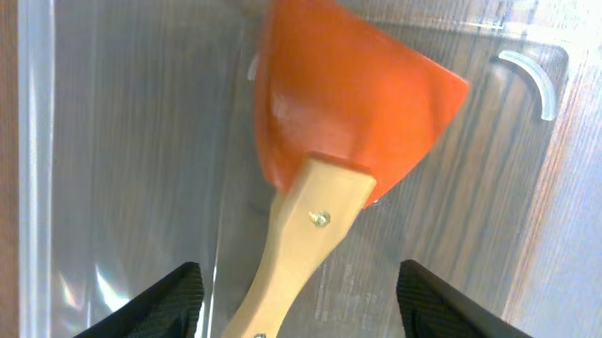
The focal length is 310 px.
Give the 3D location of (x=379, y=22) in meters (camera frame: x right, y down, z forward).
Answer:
(0.038, -0.072, 0.147)

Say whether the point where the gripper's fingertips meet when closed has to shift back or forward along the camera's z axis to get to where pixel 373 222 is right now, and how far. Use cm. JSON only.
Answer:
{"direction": "forward", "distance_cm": 6.7}

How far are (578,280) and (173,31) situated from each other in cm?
24.6

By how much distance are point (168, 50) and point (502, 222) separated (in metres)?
0.197

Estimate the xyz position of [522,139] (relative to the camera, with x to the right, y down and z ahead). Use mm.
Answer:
(106, -15, 145)

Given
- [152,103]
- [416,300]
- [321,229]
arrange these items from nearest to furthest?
1. [416,300]
2. [321,229]
3. [152,103]

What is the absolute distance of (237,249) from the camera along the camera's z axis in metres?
0.177

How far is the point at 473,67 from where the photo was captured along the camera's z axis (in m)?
0.144

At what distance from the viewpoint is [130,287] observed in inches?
7.61

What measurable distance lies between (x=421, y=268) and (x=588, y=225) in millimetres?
123

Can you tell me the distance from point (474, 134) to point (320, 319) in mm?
130

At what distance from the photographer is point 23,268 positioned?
205 mm

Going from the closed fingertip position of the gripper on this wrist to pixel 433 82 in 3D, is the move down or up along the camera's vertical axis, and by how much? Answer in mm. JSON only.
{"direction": "up", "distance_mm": 67}

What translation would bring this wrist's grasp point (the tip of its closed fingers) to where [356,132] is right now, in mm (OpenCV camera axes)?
(21, -47, 18)

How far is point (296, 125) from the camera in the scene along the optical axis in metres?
0.113

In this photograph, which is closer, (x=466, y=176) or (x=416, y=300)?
(x=416, y=300)

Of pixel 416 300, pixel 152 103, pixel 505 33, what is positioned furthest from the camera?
pixel 152 103

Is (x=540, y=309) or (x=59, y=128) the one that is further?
(x=59, y=128)

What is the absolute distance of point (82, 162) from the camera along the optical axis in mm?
185

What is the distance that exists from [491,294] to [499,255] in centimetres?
2.2

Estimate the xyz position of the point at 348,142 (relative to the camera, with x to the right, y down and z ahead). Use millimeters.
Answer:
(17, -10, 114)

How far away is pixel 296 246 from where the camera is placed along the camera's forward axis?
0.120 m

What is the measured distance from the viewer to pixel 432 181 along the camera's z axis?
0.508 feet

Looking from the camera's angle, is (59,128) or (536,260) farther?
(59,128)

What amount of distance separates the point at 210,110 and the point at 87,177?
0.092 metres

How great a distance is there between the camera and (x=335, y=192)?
114 mm

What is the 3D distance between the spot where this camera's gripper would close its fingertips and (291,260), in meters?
0.027
